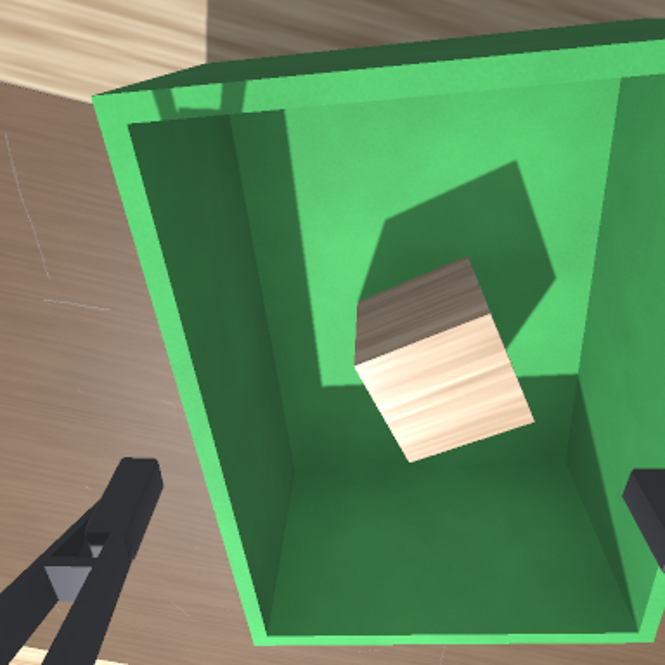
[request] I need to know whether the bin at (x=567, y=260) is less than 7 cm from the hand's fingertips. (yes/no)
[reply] no
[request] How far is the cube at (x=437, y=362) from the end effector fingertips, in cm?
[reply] 7.7 cm
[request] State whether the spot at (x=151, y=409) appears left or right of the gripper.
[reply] left
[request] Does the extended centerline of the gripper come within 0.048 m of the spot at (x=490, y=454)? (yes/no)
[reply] no
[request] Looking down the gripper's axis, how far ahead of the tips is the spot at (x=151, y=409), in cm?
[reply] 12.3 cm
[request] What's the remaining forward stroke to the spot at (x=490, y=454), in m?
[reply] 0.116 m
